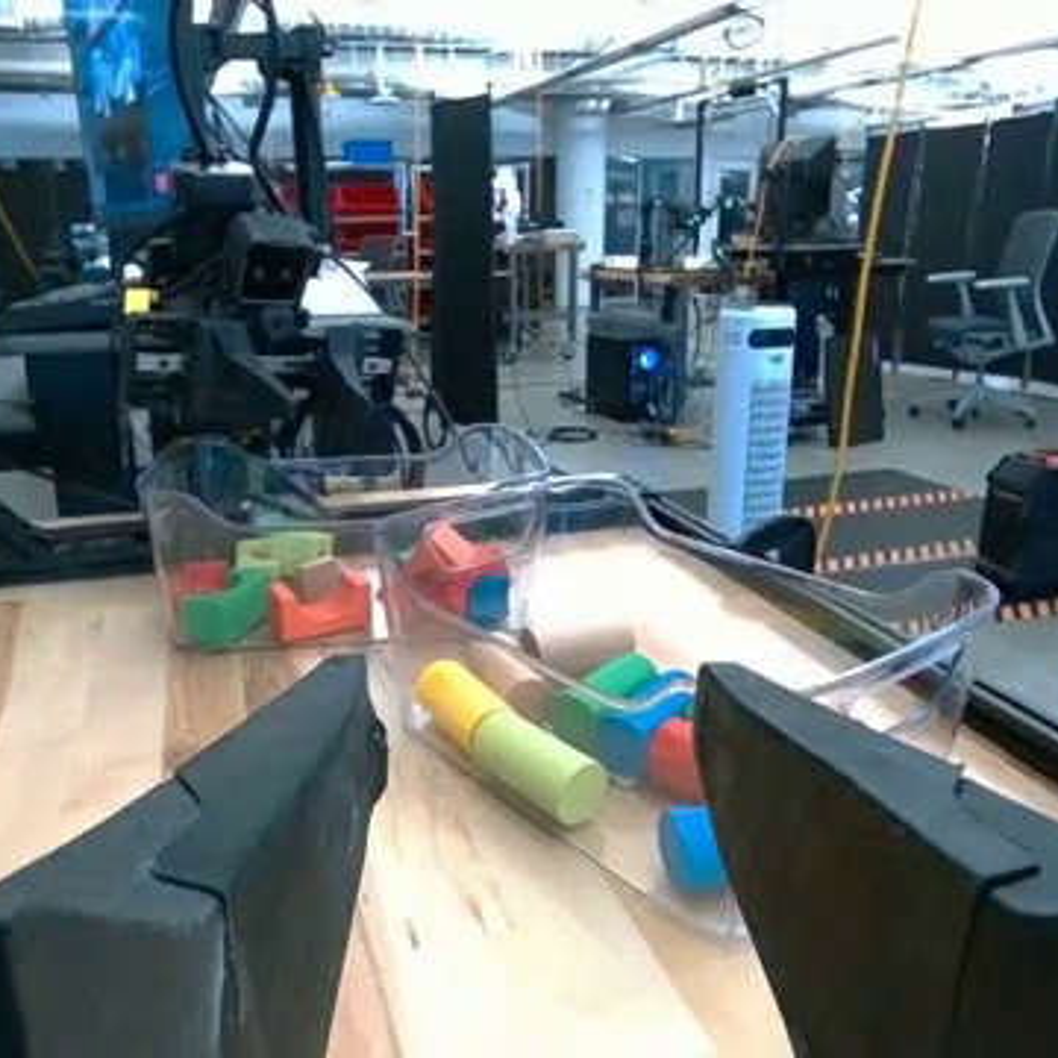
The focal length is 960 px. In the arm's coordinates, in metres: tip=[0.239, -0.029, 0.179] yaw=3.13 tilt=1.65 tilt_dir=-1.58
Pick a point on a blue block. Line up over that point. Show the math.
Blue block: pixel (686, 836)
Going straight down, the gripper lands: below the image
Offset right in the image ~ 0.075 m
Offset up in the image ~ 0.218 m
Image right, in the arm's axes = (cos(yaw), sin(yaw)) = (cos(3.13), sin(3.13)) = (-1.000, 0.012)
Image up, in the arm's axes = (-sin(yaw), cos(yaw)) = (-0.012, -1.000)
Move = offset right * image right + offset up * image up = 0.075 * (-1.000, 0.012) + 0.218 * (-0.012, -1.000) = (-0.078, -0.217) m
Target = tip + move = (0.239, -0.029) + (-0.078, -0.217) = (0.161, -0.246) m
Distance to move = sqrt((-0.078)**2 + (-0.217)**2) = 0.231 m
Lined up to begin with (within 0.02 m)? 0.231 >= 0.02, so no
